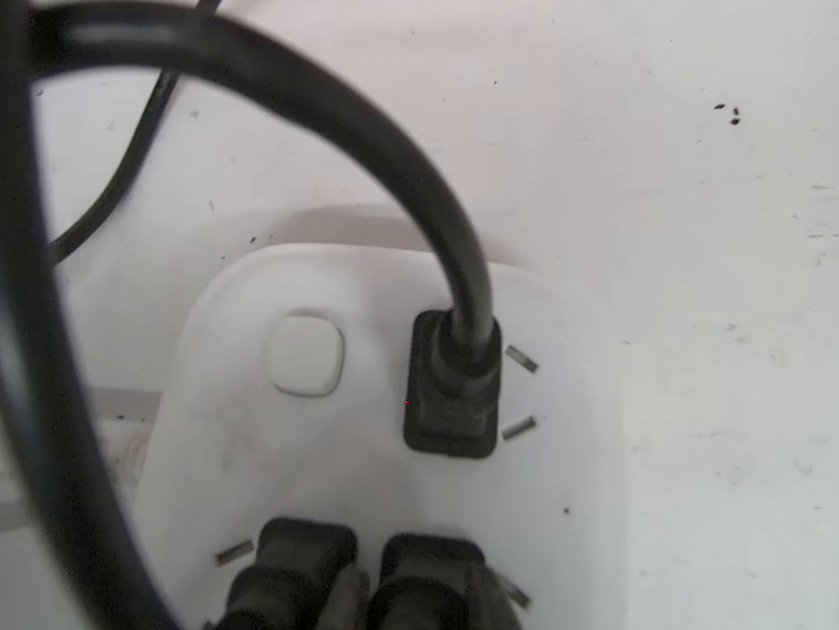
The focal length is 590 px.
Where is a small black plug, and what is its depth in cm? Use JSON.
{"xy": [453, 387], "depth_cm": 11.2}
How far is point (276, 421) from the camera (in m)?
0.121
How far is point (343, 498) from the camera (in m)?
0.116
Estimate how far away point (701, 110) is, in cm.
17.9
